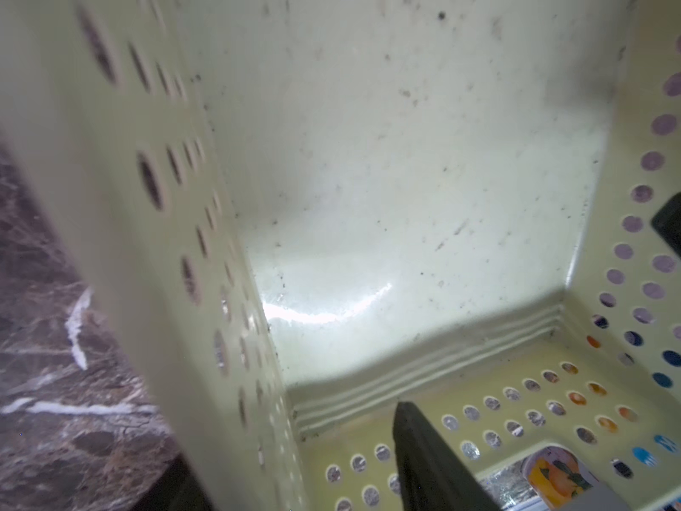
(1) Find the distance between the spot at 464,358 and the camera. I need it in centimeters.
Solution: 19cm
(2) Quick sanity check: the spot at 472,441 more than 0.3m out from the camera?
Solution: No
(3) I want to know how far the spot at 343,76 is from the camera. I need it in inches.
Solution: 4in
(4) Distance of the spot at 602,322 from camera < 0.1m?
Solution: No
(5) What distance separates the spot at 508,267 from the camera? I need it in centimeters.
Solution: 17cm
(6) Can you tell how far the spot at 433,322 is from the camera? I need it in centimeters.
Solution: 17cm
